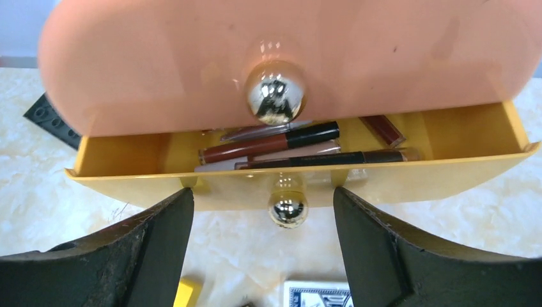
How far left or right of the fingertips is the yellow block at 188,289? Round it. left by 7 centimetres
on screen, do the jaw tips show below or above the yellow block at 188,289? above
